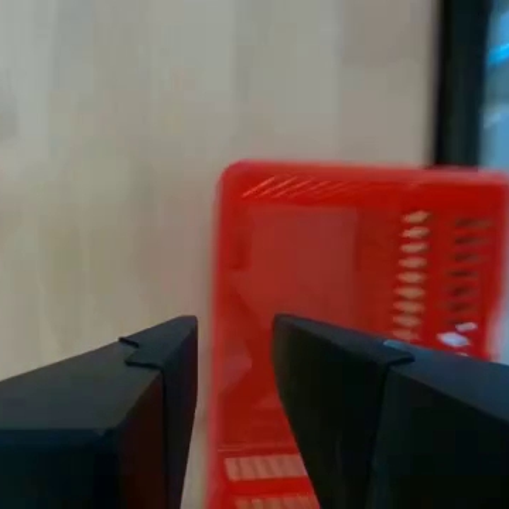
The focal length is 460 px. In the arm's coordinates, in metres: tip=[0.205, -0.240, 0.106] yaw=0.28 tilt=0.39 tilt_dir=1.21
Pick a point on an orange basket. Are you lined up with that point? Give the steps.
Orange basket: at (361, 248)
Spot straight below the gripper: (153, 289)
Gap right in the picture ≈ 0.106 m
Gap up in the picture ≈ 0.020 m
Picture right, in the arm's axes = (cos(yaw), sin(yaw)) = (cos(0.28), sin(0.28)) = (0.961, 0.276)
Picture up, in the arm's axes = (-sin(yaw), cos(yaw)) = (-0.276, 0.961)
Move = gap right × picture right + gap up × picture up = 0.106 × (0.961, 0.276) + 0.020 × (-0.276, 0.961) = (0.096, 0.048) m
Target = tip + move = (0.205, -0.240) + (0.096, 0.048) = (0.301, -0.192) m
Distance to move = √(0.096² + 0.048²) = 0.107 m
Lined up (within 0.02 m)? 0.107 ≥ 0.02, so no
